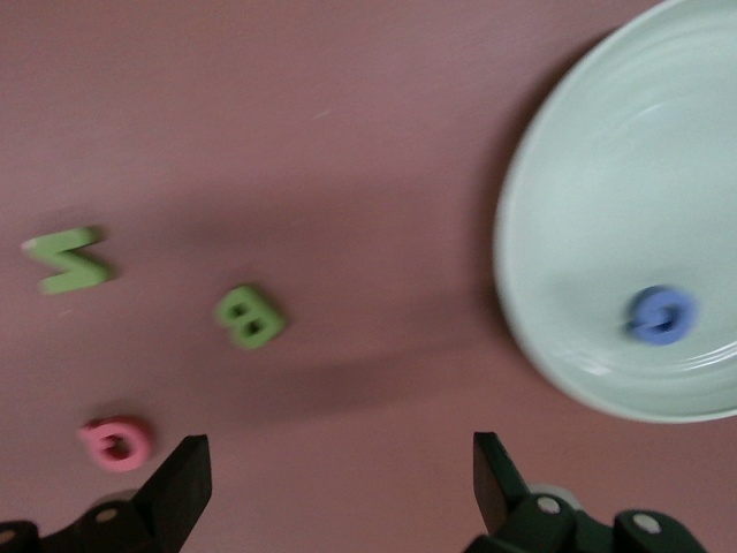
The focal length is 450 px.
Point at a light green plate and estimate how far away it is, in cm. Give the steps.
Position in the image: (621, 209)
Edges: (615, 32), (615, 415)
Apparent size = 415 - 32 = 383 px
True size ≈ 17.5 cm
Distance = focal length · true size / apparent size = 450 · 17.5 / 383 = 20.6 cm
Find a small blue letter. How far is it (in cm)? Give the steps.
Position in the image: (661, 313)
Edges: (657, 344), (665, 287)
Apparent size = √((665 - 657)² + (344 - 287)²) = 58 px
True size ≈ 3.0 cm
Distance = focal length · true size / apparent size = 450 · 3.0 / 58 = 23.3 cm
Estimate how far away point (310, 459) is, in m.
0.263
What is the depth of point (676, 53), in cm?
19.4
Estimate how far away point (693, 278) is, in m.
0.226
